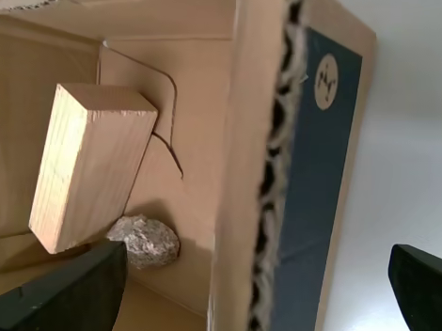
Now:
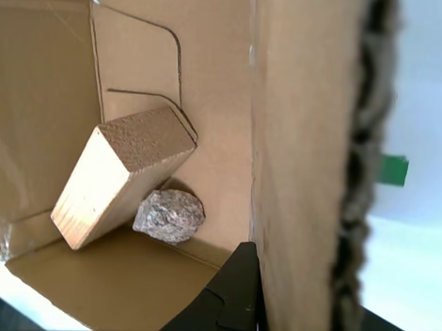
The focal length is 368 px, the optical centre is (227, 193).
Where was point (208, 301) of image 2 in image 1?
on the gripper
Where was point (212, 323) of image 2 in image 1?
on the gripper
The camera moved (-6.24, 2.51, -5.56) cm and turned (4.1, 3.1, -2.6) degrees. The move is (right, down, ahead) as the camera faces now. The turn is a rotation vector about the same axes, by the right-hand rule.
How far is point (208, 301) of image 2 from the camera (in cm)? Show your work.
Match in image 1: it moves with the camera, so can't triangulate
Depth ≈ 6.9 cm
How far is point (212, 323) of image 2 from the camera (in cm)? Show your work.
Match in image 1: it moves with the camera, so can't triangulate
Depth ≈ 6.0 cm
